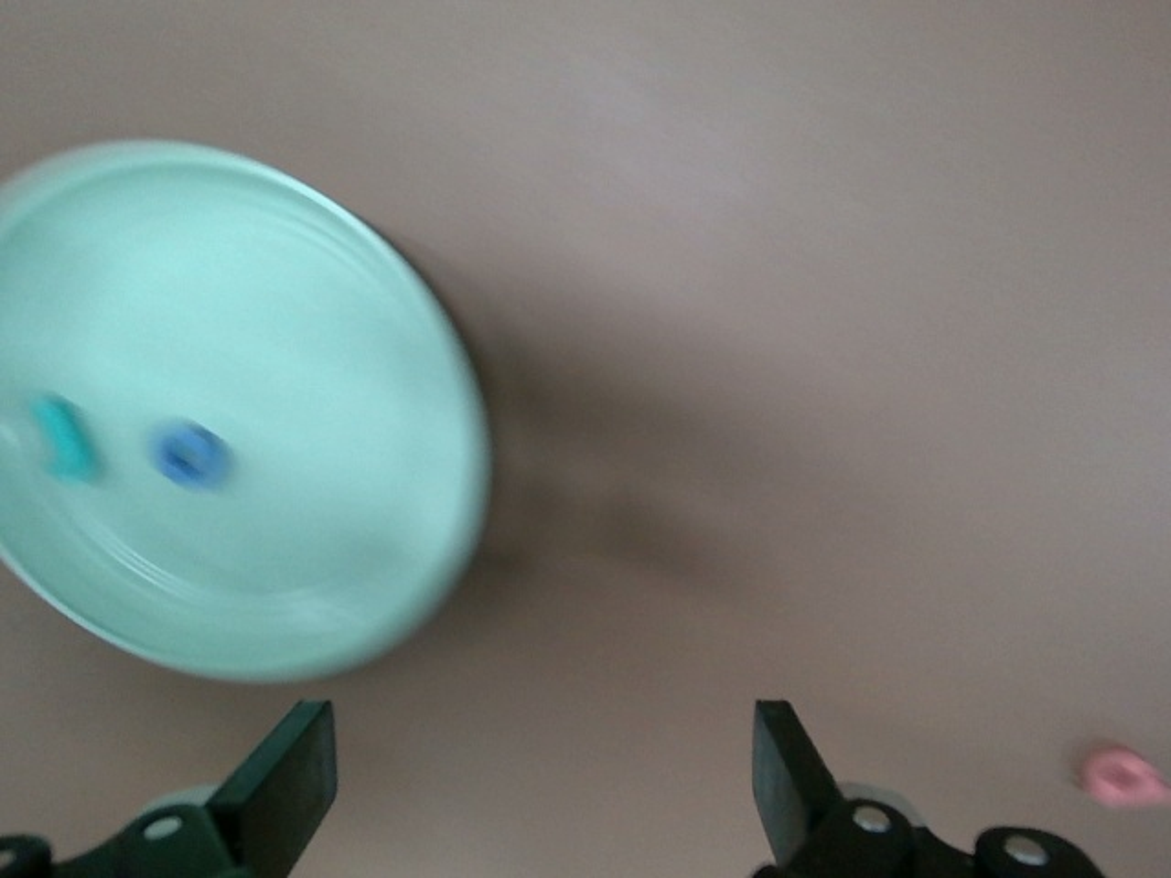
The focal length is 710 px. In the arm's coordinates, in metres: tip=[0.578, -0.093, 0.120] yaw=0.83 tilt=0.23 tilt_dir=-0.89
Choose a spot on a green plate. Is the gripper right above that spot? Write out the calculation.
Green plate: at (189, 293)
Going straight down, the gripper lands at: (576, 501)
Offset right in the picture ~ -0.143 m
Offset up in the picture ~ 0.085 m
Picture right, in the arm's axes = (cos(yaw), sin(yaw)) = (cos(0.83), sin(0.83)) = (0.675, 0.738)
Picture up, in the arm's axes = (-sin(yaw), cos(yaw)) = (-0.738, 0.675)
Move = offset right * picture right + offset up * picture up = -0.143 * (0.675, 0.738) + 0.085 * (-0.738, 0.675) = (-0.159, -0.048) m
Goal = tip + move = (0.578, -0.093) + (-0.159, -0.048) = (0.419, -0.141) m
Length of the move = sqrt((-0.159)**2 + (-0.048)**2) = 0.166 m
Lined up (within 0.02 m)? 0.166 >= 0.02, so no
